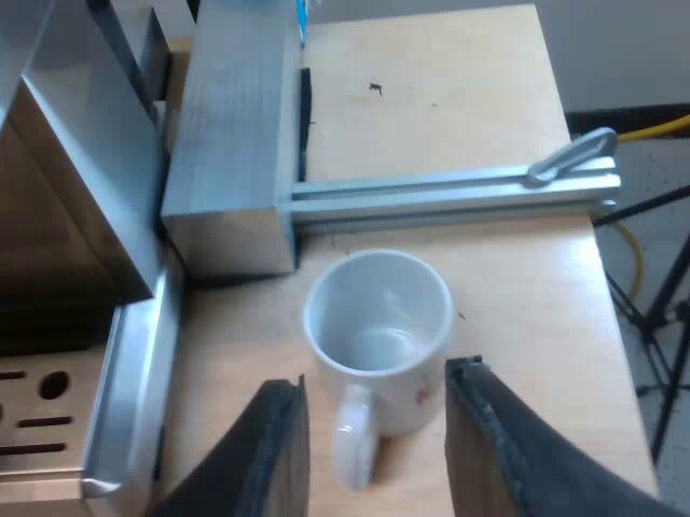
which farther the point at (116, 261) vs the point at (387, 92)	The point at (387, 92).
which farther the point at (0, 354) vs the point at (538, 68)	The point at (538, 68).
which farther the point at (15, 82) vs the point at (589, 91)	The point at (589, 91).
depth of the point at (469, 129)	562 mm.
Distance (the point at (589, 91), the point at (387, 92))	1014 mm.
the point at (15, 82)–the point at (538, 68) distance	452 mm.
